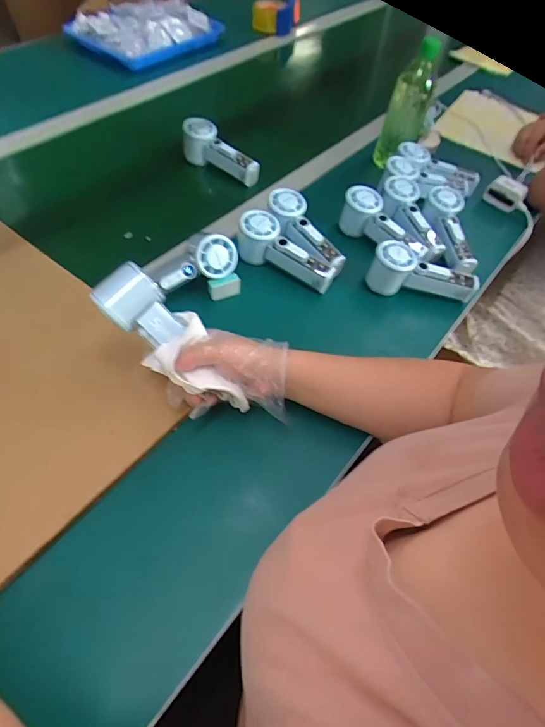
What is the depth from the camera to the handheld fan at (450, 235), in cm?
67.4
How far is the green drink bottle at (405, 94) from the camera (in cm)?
74.3
